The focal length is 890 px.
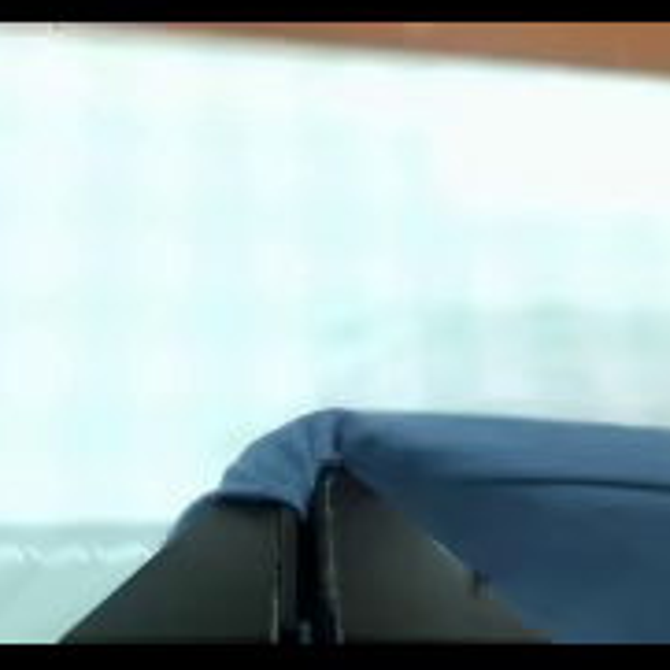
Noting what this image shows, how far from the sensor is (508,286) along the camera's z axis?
2.049 feet

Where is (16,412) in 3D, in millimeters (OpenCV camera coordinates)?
(-186, 46, 516)

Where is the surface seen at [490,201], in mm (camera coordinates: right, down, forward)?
(113, -97, 649)

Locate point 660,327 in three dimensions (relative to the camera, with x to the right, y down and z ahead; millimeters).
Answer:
(232, -5, 639)

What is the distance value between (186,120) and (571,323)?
0.30 metres

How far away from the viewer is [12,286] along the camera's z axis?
1.795 feet

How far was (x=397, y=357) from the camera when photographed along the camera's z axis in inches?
23.14

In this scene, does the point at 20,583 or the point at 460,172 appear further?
the point at 460,172

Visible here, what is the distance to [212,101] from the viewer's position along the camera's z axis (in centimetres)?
63.5

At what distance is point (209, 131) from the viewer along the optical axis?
624mm

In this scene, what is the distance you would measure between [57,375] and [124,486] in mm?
80

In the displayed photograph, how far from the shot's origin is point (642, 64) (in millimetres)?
737

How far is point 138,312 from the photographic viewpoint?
0.56 m

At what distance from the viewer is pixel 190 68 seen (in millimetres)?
644

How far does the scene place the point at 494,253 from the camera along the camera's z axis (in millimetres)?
632

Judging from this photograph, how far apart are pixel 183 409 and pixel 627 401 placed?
30.0cm

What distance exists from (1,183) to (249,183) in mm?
163

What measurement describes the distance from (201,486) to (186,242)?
0.538 feet

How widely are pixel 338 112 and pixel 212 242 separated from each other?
0.483 feet
